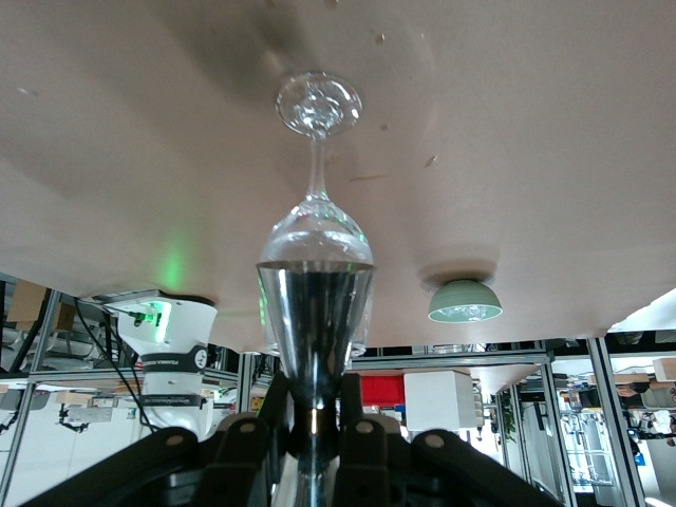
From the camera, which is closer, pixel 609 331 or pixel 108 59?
pixel 108 59

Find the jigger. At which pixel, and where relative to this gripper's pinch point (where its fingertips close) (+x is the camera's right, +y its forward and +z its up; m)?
[316, 316], offset (0.002, -0.028, 0.043)

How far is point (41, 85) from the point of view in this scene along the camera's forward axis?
30.7 centimetres

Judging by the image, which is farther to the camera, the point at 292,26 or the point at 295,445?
the point at 292,26

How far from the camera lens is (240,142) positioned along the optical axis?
0.374 metres

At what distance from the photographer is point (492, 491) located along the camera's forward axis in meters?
0.090

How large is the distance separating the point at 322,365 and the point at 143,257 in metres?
0.578

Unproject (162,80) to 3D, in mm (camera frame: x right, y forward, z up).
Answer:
(-135, 305, 133)

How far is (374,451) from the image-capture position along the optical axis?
0.106 meters

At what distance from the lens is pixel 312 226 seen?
0.913ft

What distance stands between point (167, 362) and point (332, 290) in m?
0.749

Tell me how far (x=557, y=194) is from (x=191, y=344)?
686mm

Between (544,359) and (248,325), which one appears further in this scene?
(544,359)

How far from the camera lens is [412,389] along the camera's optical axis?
2143 mm

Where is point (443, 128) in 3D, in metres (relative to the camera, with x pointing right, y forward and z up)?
(0.090, 0.359, 0.114)

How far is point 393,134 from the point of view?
36.6 centimetres

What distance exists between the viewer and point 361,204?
0.484m

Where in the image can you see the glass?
(316,217)

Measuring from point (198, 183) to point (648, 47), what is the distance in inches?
15.82
